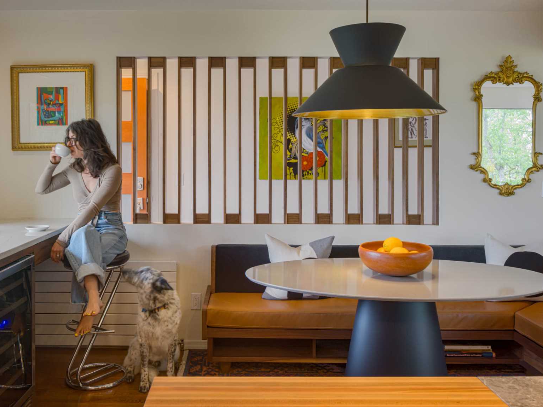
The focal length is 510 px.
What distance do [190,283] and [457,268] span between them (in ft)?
6.52

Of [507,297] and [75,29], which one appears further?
[75,29]

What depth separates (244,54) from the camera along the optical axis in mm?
3625

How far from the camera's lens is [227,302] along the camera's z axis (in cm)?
326

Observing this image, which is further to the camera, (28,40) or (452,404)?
(28,40)

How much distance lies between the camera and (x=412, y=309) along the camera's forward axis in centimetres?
207

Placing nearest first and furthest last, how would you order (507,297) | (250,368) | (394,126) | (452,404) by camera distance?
1. (452,404)
2. (507,297)
3. (250,368)
4. (394,126)

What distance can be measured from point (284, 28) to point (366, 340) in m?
2.38

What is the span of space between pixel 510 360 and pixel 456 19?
233cm

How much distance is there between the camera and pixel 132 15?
3.61 m

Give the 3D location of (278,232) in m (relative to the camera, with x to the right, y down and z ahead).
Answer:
(0.05, 0.21, 3.69)

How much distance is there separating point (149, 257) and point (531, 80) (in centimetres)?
302

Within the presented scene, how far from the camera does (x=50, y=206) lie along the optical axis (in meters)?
3.70

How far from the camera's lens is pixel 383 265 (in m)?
2.09

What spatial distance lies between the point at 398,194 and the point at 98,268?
9.23ft

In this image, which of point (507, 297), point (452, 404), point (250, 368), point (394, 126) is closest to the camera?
point (452, 404)

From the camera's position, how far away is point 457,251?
361 centimetres

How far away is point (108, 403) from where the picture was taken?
9.08ft

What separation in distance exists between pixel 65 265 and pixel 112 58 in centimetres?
157

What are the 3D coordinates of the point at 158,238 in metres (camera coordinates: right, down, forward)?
(-0.81, 0.25, 3.66)

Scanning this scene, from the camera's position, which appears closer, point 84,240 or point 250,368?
point 84,240

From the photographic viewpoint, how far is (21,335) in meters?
2.58

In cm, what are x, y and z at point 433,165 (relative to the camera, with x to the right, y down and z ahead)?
(118, -28, 373)
